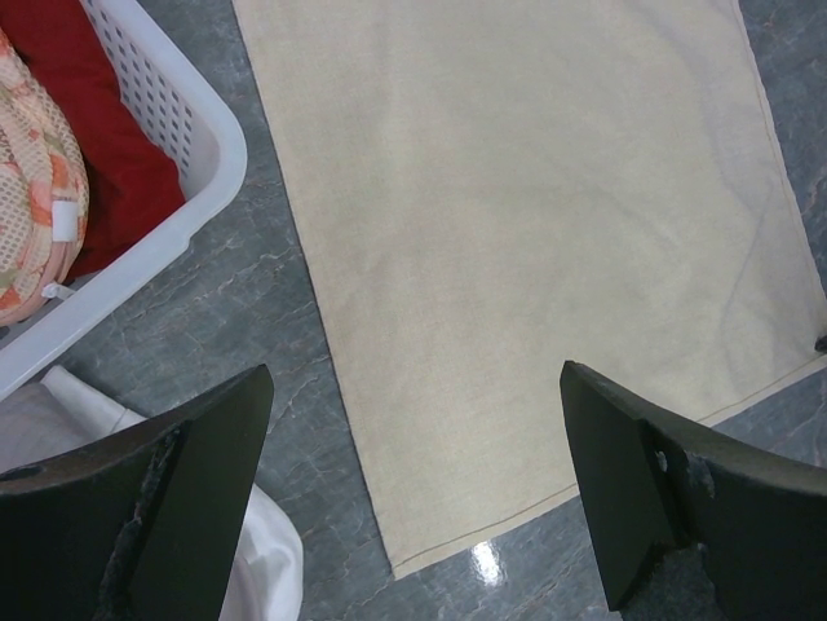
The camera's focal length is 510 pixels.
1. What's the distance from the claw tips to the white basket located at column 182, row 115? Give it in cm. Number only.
22.3
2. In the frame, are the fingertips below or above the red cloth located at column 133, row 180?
below
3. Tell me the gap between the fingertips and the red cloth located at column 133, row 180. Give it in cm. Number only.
24.1
